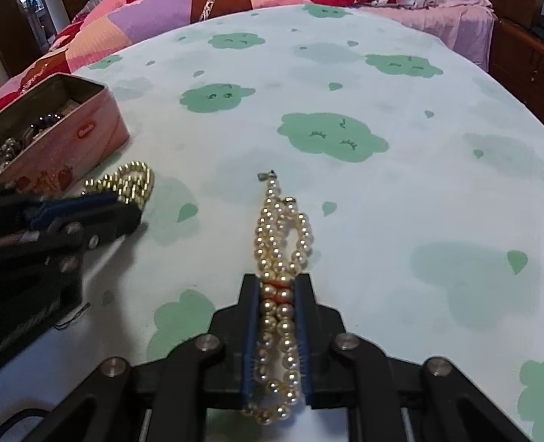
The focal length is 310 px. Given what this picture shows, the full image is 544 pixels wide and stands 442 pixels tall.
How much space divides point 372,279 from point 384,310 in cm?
1.5

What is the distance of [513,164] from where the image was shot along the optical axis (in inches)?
5.78

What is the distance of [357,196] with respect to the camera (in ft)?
0.510

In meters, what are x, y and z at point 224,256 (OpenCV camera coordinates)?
(-0.023, 0.017, 0.145)

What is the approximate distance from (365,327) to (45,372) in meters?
0.158

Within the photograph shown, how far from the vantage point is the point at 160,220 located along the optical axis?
163 millimetres

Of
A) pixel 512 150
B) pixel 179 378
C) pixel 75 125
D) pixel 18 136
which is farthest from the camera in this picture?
pixel 18 136

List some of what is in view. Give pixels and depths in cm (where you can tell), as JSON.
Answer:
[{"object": "pearl necklace", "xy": [281, 244]}, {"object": "table", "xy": [431, 190], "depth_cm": 14.9}]

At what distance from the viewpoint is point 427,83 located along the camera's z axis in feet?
0.687

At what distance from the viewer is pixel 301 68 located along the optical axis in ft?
0.803

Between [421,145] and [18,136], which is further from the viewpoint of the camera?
[18,136]

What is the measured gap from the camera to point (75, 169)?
0.190 m

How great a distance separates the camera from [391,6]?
2.708 feet

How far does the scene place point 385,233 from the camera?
14.0 cm

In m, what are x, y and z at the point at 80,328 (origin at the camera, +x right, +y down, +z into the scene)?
(-0.097, 0.056, 0.126)

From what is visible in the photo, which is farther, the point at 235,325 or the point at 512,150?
the point at 512,150

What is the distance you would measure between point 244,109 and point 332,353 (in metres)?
0.188

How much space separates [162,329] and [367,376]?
0.308ft
